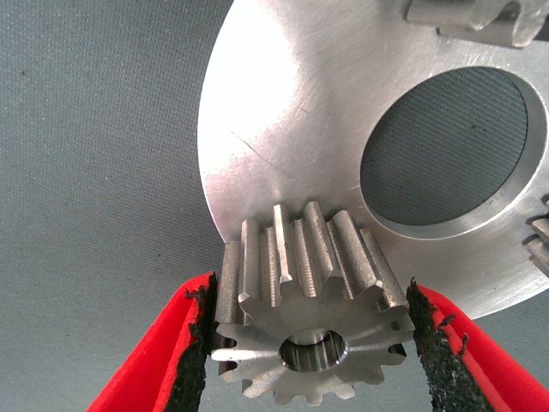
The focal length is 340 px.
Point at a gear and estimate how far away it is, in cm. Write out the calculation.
Position in the image: (313, 324)
Endpoints: (219, 295), (406, 313)
Size in pixels = √((406 - 219)² + (313 - 295)²) = 188 px
Actual size ≈ 4.4 cm
Distance = focal length × actual size / size in pixels = 340 × 4.4 / 188 = 8.0 cm
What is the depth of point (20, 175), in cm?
9.6
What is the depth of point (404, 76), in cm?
7.9
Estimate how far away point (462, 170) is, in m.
0.10
